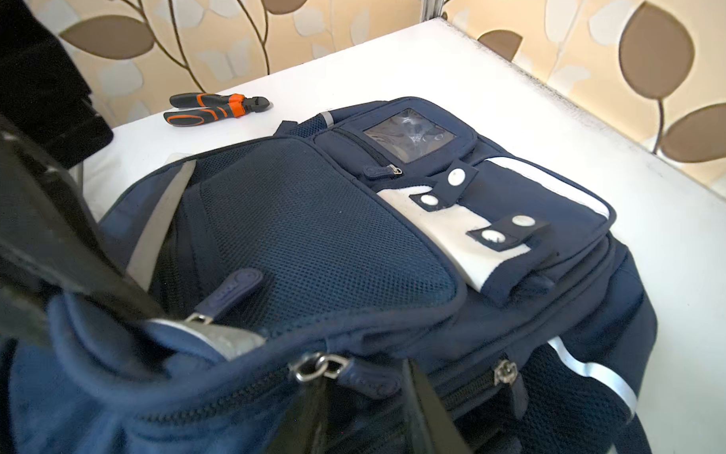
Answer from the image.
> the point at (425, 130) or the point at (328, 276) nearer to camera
the point at (328, 276)
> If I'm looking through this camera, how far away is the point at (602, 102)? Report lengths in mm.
411 millimetres
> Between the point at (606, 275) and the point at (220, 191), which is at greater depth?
the point at (606, 275)
